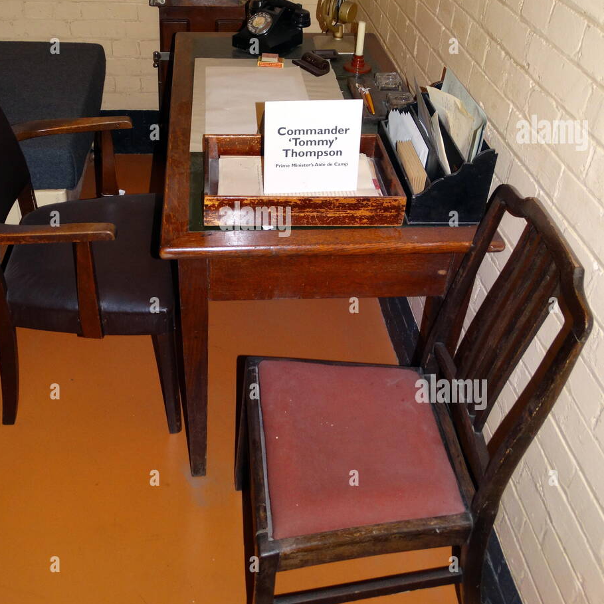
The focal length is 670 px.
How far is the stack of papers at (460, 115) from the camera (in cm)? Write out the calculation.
Opposite edges: (427, 85), (473, 159)
Physical size ≈ 19.3 cm
Apparent size = √((473 − 427)² + (159 − 85)²) = 87 px
Distance from the camera = focal length × physical size ÷ apparent size = 670 × 19.3 ÷ 87 = 148.6 cm
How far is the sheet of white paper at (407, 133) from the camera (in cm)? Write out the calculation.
Opposite edges: (392, 110), (423, 166)
Physical size ≈ 15.1 cm
Apparent size = √((423 − 392)² + (166 − 110)²) = 64 px
Distance from the camera = focal length × physical size ÷ apparent size = 670 × 15.1 ÷ 64 = 158.1 cm
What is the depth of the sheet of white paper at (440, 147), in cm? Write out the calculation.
Opposite edges: (432, 114), (446, 175)
Physical size ≈ 13.6 cm
Apparent size = √((446 − 432)² + (175 − 114)²) = 63 px
Distance from the camera = focal length × physical size ÷ apparent size = 670 × 13.6 ÷ 63 = 144.6 cm
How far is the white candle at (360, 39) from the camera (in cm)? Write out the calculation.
Opposite edges: (361, 20), (358, 57)
Physical size ≈ 11.8 cm
Apparent size = √((361 − 358)² + (57 − 20)²) = 37 px
Distance from the camera = focal length × physical size ÷ apparent size = 670 × 11.8 ÷ 37 = 213.7 cm
